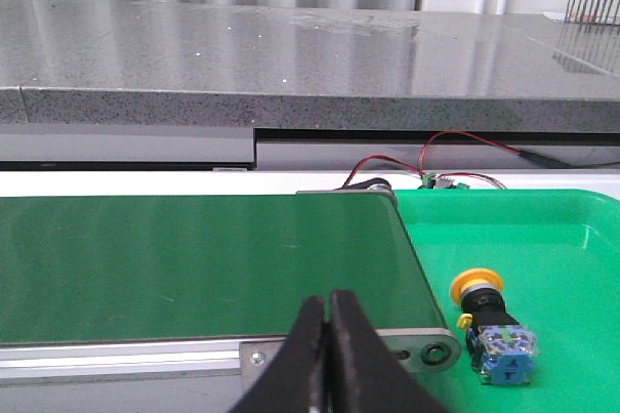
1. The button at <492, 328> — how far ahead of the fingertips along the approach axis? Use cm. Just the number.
17.5
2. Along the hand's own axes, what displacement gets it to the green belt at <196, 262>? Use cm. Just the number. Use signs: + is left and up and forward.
8.3, -7.7, 17.8
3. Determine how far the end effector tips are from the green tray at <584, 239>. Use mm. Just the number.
427
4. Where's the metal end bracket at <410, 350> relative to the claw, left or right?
right
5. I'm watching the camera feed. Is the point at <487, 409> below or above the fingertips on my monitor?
Below.
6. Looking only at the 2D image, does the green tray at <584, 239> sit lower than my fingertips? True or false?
False.
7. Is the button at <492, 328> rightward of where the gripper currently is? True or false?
True.
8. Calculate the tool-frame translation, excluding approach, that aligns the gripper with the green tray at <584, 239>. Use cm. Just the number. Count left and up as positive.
-23.5, -13.3
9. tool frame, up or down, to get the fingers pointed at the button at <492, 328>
down
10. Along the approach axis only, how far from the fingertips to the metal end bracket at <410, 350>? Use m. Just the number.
0.122
